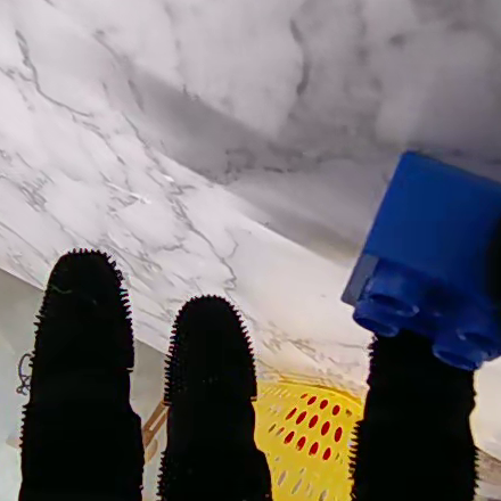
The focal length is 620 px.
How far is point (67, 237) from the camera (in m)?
0.29
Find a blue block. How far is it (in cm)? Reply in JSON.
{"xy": [429, 249], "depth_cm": 8.8}
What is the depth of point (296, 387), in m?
0.35
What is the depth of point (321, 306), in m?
0.21
